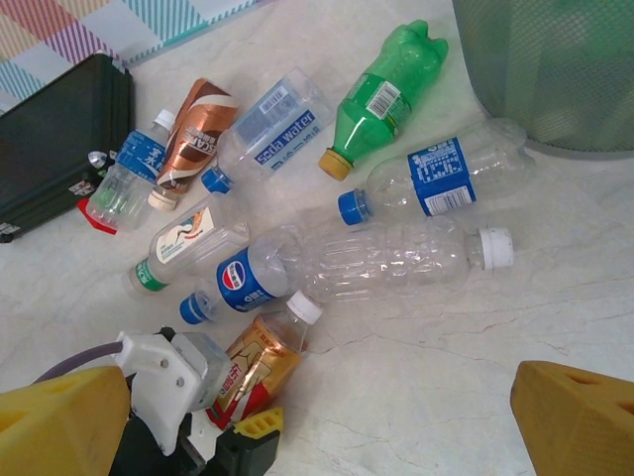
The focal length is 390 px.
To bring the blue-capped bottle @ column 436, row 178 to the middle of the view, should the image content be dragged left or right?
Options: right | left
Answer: left
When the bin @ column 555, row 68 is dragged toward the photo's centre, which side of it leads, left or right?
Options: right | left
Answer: left
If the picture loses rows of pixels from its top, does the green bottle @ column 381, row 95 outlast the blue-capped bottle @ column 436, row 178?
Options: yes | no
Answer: no
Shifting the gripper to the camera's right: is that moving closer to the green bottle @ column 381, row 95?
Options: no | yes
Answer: yes
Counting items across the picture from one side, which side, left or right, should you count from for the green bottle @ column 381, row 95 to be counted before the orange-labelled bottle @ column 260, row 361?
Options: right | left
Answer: right
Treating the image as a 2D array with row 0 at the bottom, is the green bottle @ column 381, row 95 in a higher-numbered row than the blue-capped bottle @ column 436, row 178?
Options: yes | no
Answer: yes
